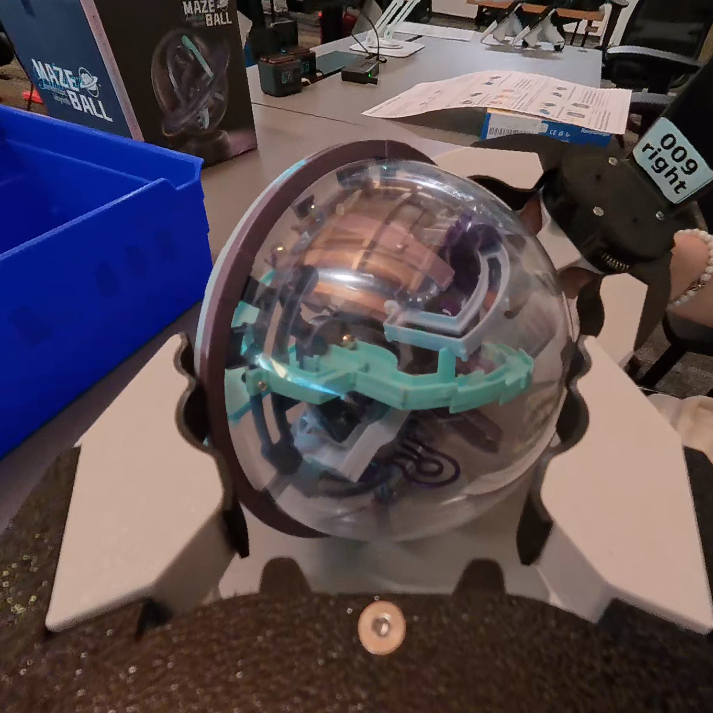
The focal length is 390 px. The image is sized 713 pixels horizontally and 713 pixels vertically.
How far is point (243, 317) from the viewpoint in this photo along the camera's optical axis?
113mm

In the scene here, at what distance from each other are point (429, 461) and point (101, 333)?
23.6cm

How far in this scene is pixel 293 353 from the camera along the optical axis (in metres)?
0.109

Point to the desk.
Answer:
(323,117)

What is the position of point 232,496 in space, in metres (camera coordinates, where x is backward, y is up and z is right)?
(-0.073, -0.026, -0.023)

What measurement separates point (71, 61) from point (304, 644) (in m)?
0.556

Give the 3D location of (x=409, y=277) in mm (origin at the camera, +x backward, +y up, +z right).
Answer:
(-111, 23, 16)

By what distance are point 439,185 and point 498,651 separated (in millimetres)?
123

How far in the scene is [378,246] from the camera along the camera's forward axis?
114mm

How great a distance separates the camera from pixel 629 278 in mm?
187

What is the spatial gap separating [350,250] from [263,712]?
0.101 meters

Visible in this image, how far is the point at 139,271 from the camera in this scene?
0.867ft

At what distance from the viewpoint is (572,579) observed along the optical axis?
6.1cm

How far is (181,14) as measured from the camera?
0.412 m

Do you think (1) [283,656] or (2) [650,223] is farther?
(2) [650,223]

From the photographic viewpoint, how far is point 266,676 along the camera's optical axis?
4.6 cm

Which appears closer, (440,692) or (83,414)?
(440,692)

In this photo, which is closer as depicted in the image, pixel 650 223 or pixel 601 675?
pixel 601 675

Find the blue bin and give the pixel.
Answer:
(50, 227)
